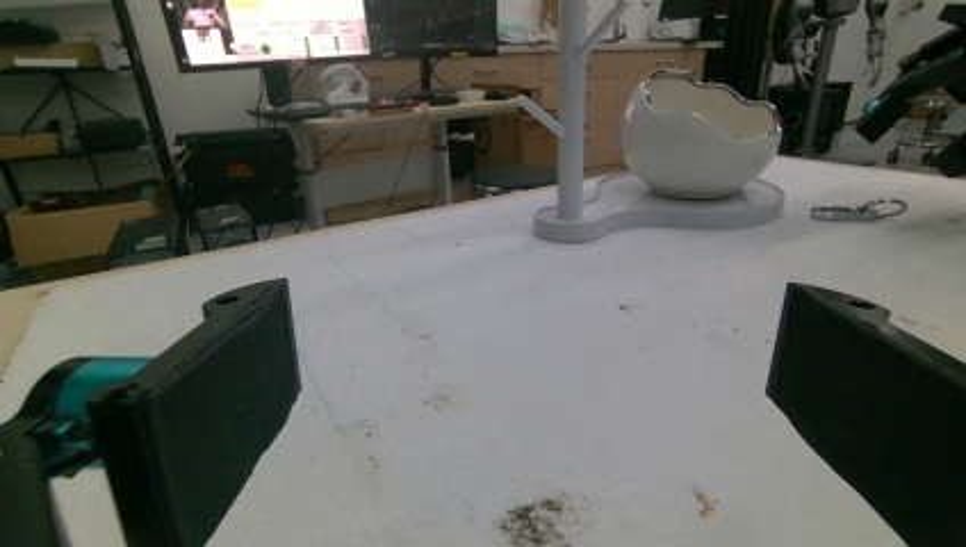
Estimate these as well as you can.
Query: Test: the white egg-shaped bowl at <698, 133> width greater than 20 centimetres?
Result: no
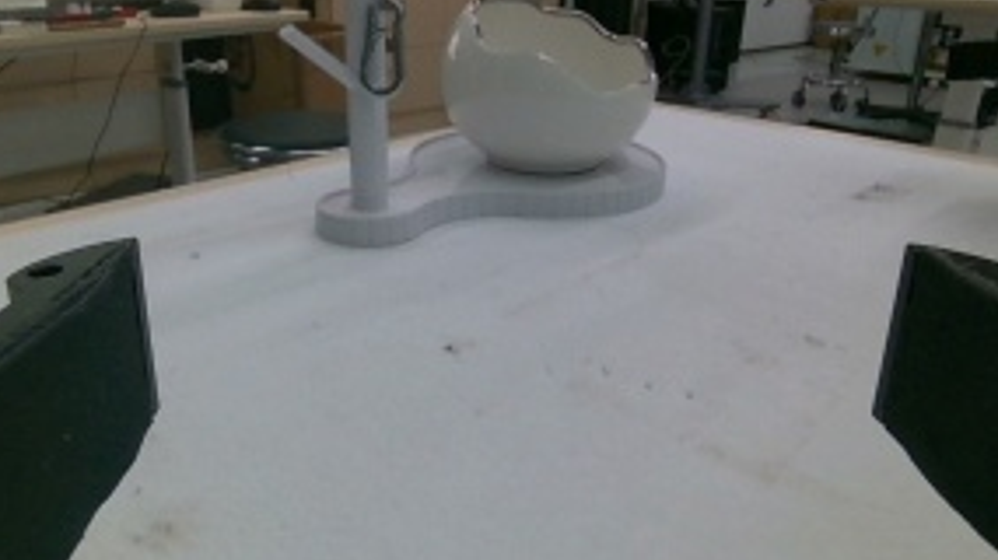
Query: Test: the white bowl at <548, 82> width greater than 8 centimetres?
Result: yes
